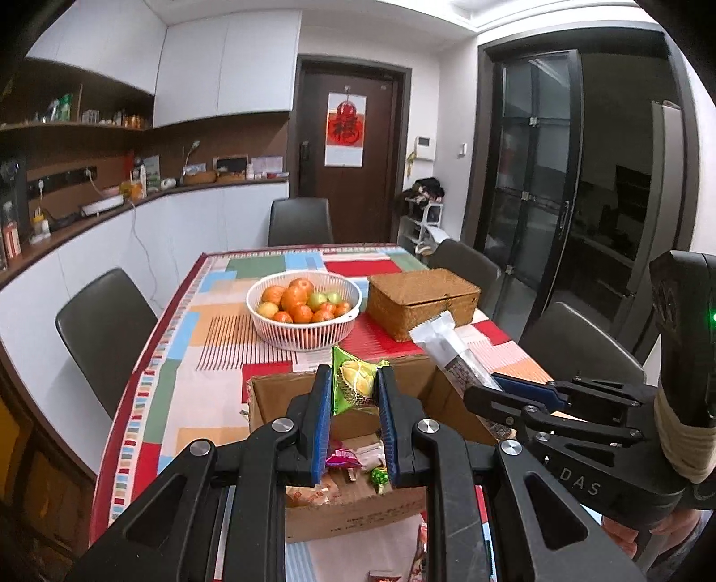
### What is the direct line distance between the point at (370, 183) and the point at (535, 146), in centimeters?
148.4

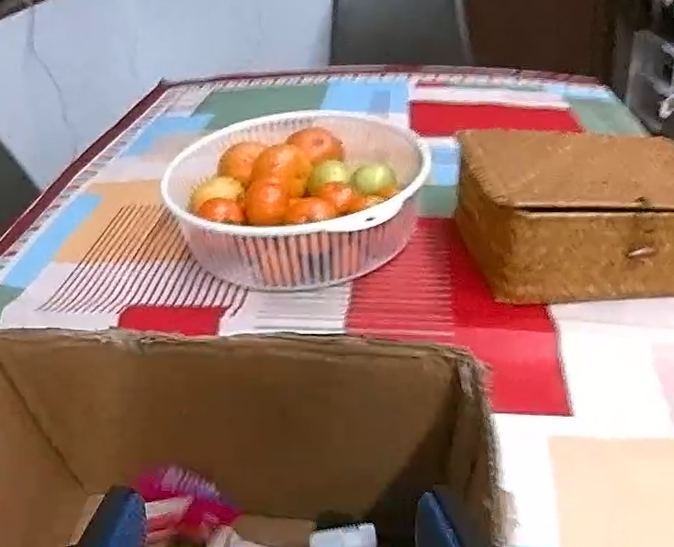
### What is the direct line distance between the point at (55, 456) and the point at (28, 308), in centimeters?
25.7

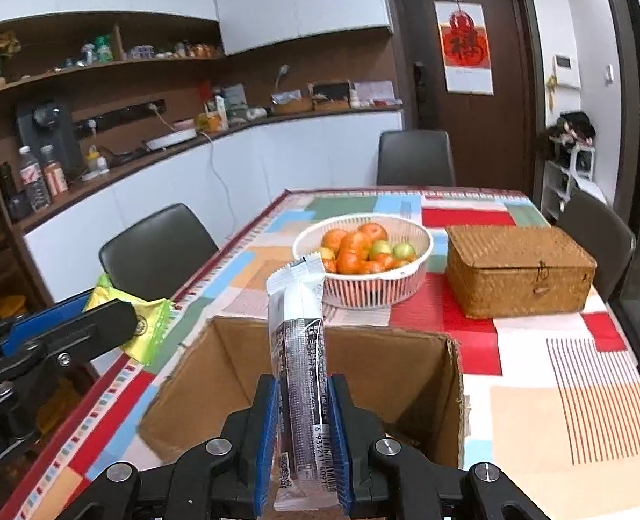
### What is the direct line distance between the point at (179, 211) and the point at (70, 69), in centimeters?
84.2

